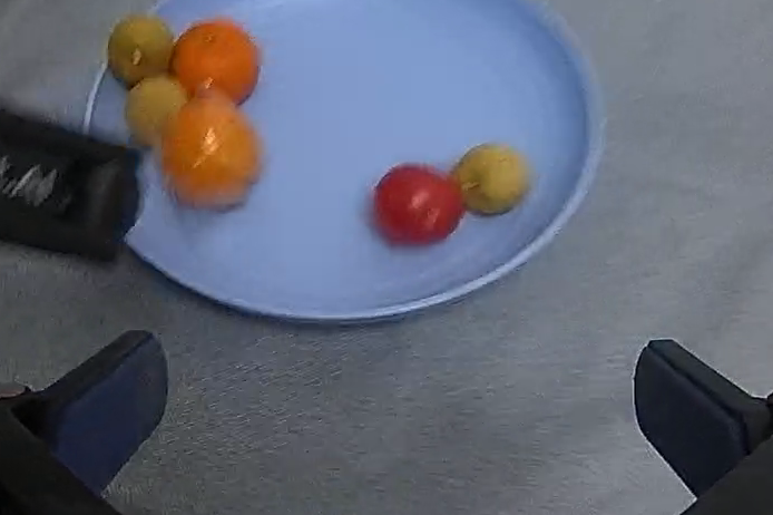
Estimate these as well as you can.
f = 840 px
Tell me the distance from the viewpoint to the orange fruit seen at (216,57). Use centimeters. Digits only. 32.6
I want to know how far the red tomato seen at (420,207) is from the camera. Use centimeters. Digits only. 28.3
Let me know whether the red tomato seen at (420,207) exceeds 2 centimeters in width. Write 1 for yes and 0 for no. 1
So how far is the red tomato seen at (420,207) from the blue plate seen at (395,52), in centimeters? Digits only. 9.8
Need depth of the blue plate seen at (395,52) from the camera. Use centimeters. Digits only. 35.8
